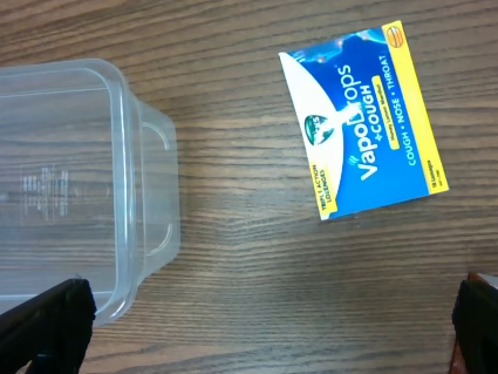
**Question:** left/right distance from the fingertips to the container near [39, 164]
Report lengths in centimetres. A rough figure will do.
**Answer:** 18cm to the left

**Question:** gripper pushed 11cm where it points... still short of the container?
**Answer:** Yes

